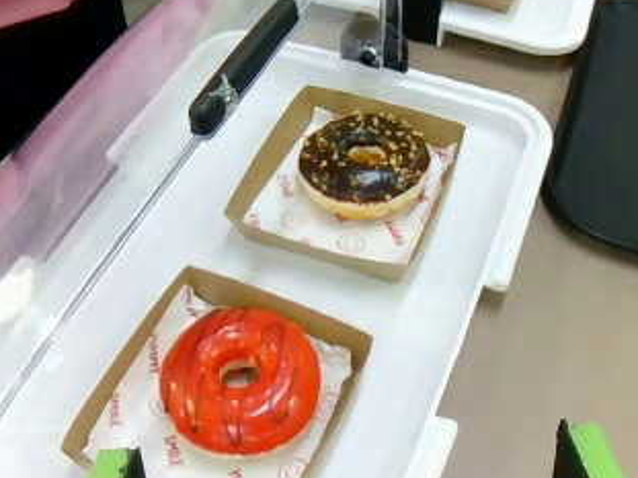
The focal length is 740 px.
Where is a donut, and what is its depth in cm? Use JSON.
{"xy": [232, 415], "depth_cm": 39.9}
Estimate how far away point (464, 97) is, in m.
0.574
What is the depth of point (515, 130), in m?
0.561
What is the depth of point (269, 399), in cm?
40.3
